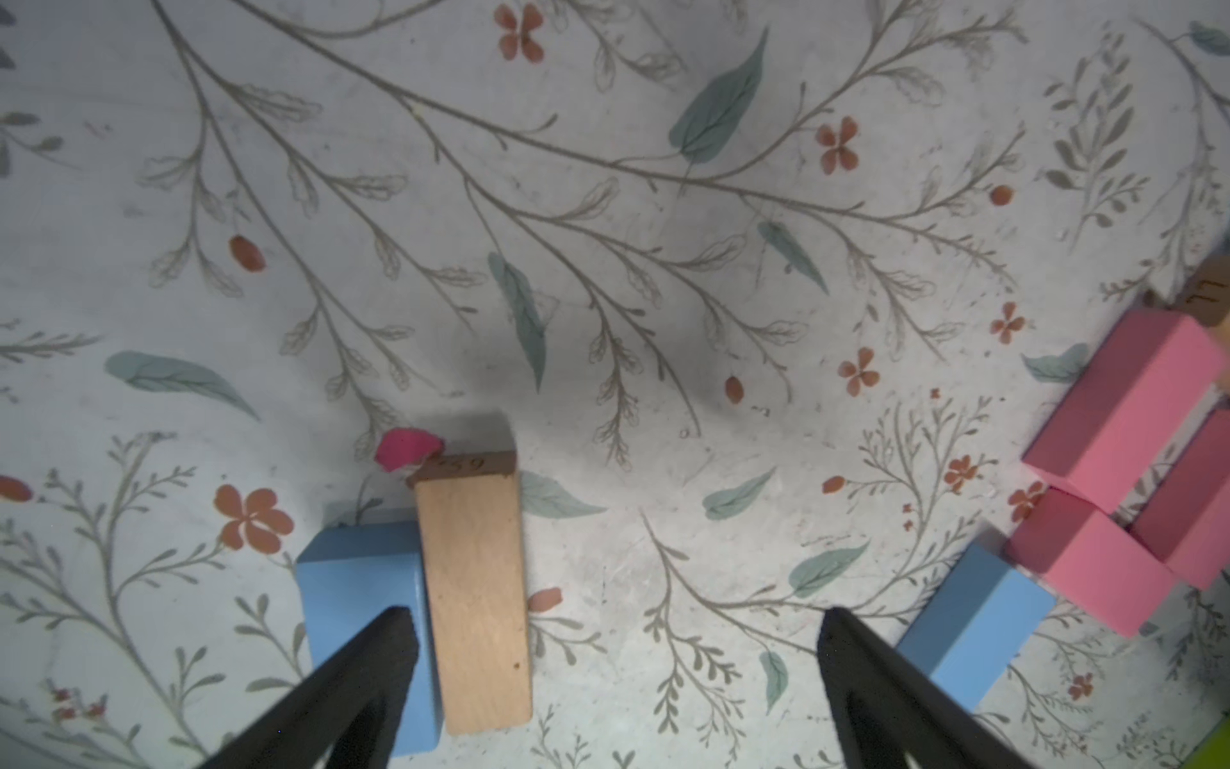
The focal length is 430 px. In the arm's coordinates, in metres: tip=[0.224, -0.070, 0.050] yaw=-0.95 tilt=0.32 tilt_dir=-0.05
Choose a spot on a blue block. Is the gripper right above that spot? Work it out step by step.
Blue block: at (984, 612)
Where the gripper would land: (589, 530)
Error right in the picture ~ 0.133 m
Error up in the picture ~ -0.035 m
Picture right, in the arm's axes = (cos(yaw), sin(yaw)) = (cos(-0.95), sin(-0.95)) = (0.582, -0.813)
Picture up, in the arm's axes = (-sin(yaw), cos(yaw)) = (0.813, 0.582)
Move = error right * picture right + error up * picture up = 0.133 * (0.582, -0.813) + (-0.035) * (0.813, 0.582) = (0.049, -0.128) m
Target = tip + move = (0.224, -0.070) + (0.049, -0.128) = (0.273, -0.198) m
Length of the move = sqrt(0.049**2 + (-0.128)**2) = 0.137 m
Lined up (within 0.02 m)? 0.137 >= 0.02, so no
